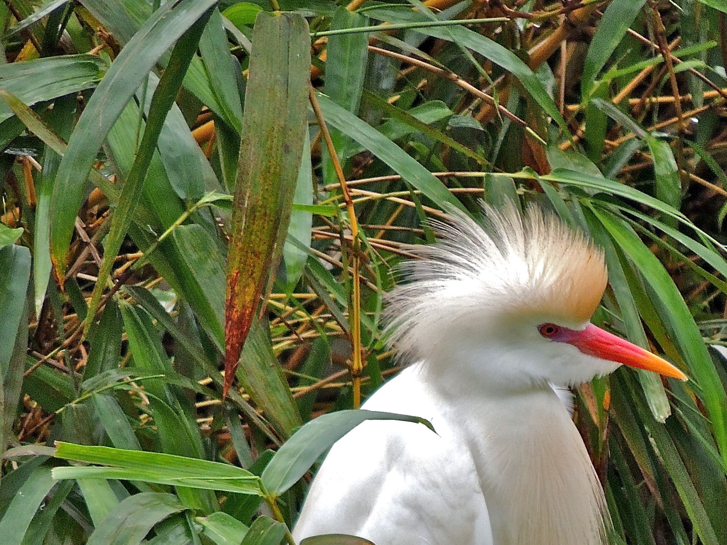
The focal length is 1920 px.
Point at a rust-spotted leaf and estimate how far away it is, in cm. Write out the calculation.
Location: (264, 170)
Opposite edges: (228, 392), (290, 15)
Size in pixels = √((290 − 228)² + (392 − 15)²) = 382 px
Physical size ≈ 20.0 cm
Depth = focal length × physical size / size in pixels = 1920 × 20.0 / 382 = 100.5 cm
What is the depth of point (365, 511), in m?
1.41
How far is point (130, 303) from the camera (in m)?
1.29
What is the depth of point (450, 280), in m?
1.36
